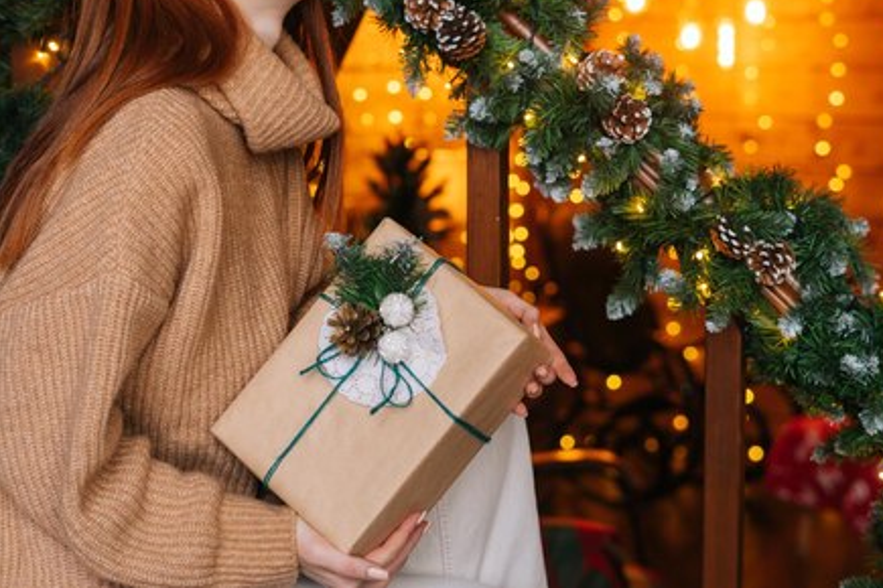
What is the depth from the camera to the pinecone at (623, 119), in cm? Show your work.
Edges: (602, 120), (652, 120)
True size across the view ≈ 6.1 cm
Size in pixels = 652 - 602 = 50 px
Focal length ≈ 1340 px
Depth = focal length · true size / size in pixels = 1340 · 6.1 / 50 = 163.5 cm
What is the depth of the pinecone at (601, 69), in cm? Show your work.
Edges: (576, 67), (626, 67)
True size across the view ≈ 6.1 cm
Size in pixels = 626 - 576 = 50 px
Depth = focal length · true size / size in pixels = 1340 · 6.1 / 50 = 163.5 cm
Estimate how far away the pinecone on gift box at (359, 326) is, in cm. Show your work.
Edges: (327, 325), (384, 325)
True size across the view ≈ 5.4 cm
Size in pixels = 384 - 327 = 57 px
Depth = focal length · true size / size in pixels = 1340 · 5.4 / 57 = 126.9 cm
